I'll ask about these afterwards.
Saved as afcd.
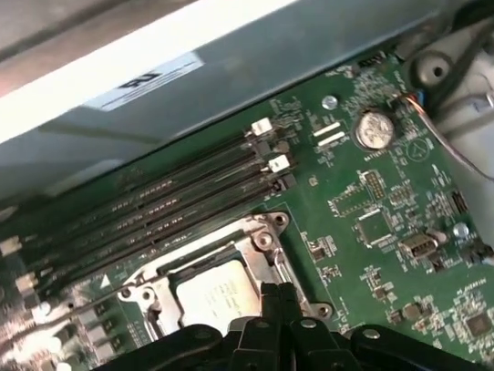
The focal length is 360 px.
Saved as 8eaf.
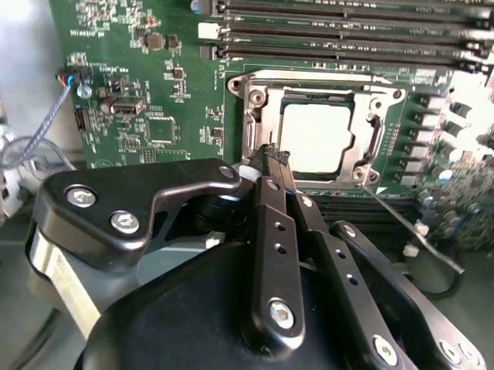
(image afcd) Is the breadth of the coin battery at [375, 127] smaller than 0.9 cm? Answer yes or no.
no

